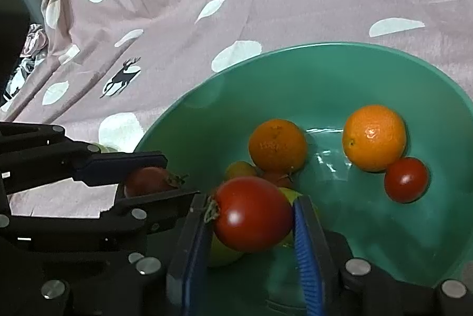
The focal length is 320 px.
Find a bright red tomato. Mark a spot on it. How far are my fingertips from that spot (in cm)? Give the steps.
Where the fingertips would meet: at (258, 213), depth ~ 12.9 cm
Bright red tomato: at (254, 213), depth ~ 10.2 cm
Forward = object depth - fingertip depth = 10.2 - 12.9 = -2.7 cm
Right of the fingertips ~ -0.1 cm
Down from the fingertips ~ -0.8 cm
Total distance = sqrt(forward**2 + right**2 + down**2) = sqrt((-2.7)**2 + (-0.1)**2 + (-0.8)**2) = 2.8 cm
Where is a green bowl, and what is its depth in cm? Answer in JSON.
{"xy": [453, 232], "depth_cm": 14.6}
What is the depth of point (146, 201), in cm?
14.2
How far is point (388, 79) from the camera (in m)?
0.206
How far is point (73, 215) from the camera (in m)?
0.287
